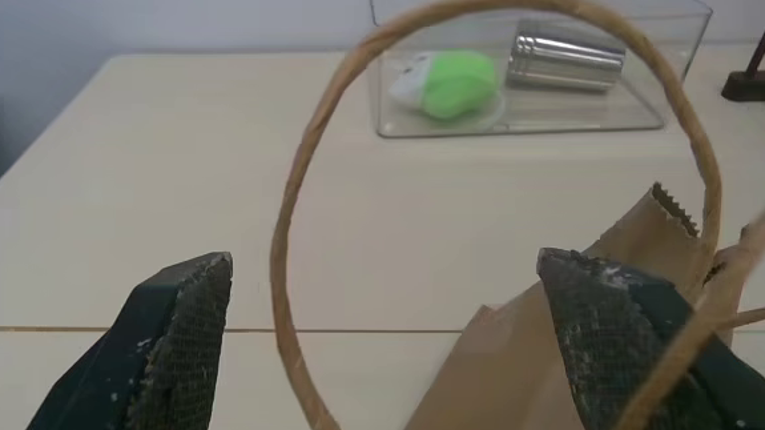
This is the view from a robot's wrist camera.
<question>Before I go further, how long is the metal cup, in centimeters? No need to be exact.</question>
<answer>10</answer>
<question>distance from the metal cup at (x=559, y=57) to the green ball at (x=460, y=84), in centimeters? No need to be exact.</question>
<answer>10</answer>
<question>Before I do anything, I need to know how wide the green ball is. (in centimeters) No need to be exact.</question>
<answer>6</answer>
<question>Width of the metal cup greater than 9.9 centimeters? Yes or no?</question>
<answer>no</answer>
